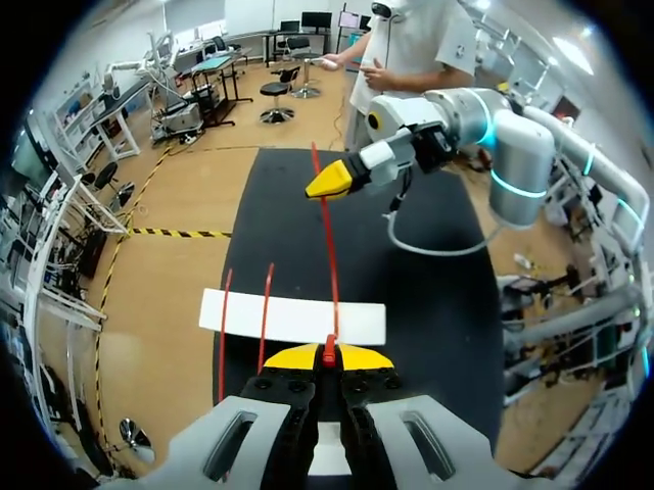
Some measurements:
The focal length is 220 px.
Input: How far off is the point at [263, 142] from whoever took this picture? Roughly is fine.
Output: 172 cm.
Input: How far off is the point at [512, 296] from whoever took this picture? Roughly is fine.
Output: 96 cm.
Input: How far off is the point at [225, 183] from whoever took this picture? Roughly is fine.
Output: 147 cm.
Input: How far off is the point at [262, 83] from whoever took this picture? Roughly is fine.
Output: 239 cm.
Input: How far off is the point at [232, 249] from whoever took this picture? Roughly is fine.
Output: 44 cm.
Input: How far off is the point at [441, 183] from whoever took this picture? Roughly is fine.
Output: 61 cm.
